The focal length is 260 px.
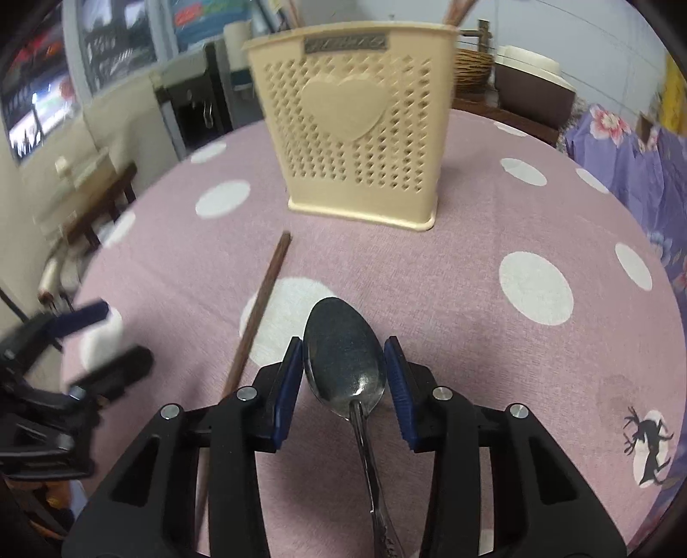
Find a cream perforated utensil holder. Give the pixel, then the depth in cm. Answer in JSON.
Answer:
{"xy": [357, 129], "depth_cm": 15.5}

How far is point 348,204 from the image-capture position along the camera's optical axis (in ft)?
0.698

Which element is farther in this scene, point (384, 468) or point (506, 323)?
point (506, 323)

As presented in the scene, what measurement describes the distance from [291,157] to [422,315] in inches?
6.05

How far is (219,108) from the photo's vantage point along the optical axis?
653 millimetres

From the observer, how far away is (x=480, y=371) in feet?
0.427

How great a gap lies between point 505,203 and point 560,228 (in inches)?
2.66

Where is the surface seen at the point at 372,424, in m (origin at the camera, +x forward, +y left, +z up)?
(0.120, -0.015, -0.075)

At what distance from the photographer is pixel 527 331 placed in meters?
0.141

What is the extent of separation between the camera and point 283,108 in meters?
0.156

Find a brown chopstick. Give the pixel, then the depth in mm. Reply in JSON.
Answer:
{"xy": [261, 309], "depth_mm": 168}

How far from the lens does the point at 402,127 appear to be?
0.473 feet

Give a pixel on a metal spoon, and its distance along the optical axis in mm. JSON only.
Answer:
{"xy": [343, 353], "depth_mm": 120}

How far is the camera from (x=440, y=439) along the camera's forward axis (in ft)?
0.199

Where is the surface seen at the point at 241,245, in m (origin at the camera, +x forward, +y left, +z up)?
(0.214, 0.087, 0.027)

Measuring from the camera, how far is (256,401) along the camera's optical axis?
0.076 m

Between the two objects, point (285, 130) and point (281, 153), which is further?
point (281, 153)

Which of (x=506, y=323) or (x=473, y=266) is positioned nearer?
(x=506, y=323)

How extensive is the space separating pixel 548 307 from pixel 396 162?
152mm

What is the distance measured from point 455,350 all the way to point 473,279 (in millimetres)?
57
